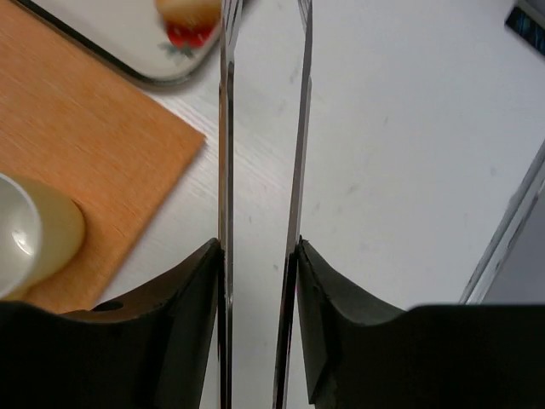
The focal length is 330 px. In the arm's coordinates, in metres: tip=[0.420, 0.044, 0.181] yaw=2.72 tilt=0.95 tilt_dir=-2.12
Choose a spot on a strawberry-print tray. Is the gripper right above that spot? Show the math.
Strawberry-print tray: pixel (125, 31)
Going straight down, the gripper lands at: (235, 235)
Gap right in the image ≈ -0.101 m
Gap up in the image ≈ 0.183 m
Image right, in the arm's axes = (cos(yaw), sin(yaw)) = (cos(2.72), sin(2.72)) = (-0.912, 0.409)
Image up, in the arm's axes = (-sin(yaw), cos(yaw)) = (-0.409, -0.912)
Move = gap right × image right + gap up × image up = -0.101 × (-0.912, 0.409) + 0.183 × (-0.409, -0.912) = (0.017, -0.208) m
Goal = tip + move = (0.420, 0.044) + (0.017, -0.208) = (0.437, -0.164) m
Length of the move = √(0.017² + (-0.208)²) = 0.209 m
Lined up (within 0.02 m)? 0.209 ≥ 0.02, so no
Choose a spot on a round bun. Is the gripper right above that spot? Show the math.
Round bun: pixel (193, 14)
Going straight down, the gripper lands at: (235, 235)
Gap right in the image ≈ -0.040 m
Gap up in the image ≈ 0.190 m
Image right, in the arm's axes = (cos(yaw), sin(yaw)) = (cos(2.72), sin(2.72)) = (-0.912, 0.409)
Image up, in the arm's axes = (-sin(yaw), cos(yaw)) = (-0.409, -0.912)
Move = gap right × image right + gap up × image up = -0.040 × (-0.912, 0.409) + 0.190 × (-0.409, -0.912) = (-0.041, -0.190) m
Goal = tip + move = (0.420, 0.044) + (-0.041, -0.190) = (0.379, -0.146) m
Length of the move = √((-0.041)² + (-0.190)²) = 0.194 m
Lined up (within 0.02 m)? 0.194 ≥ 0.02, so no
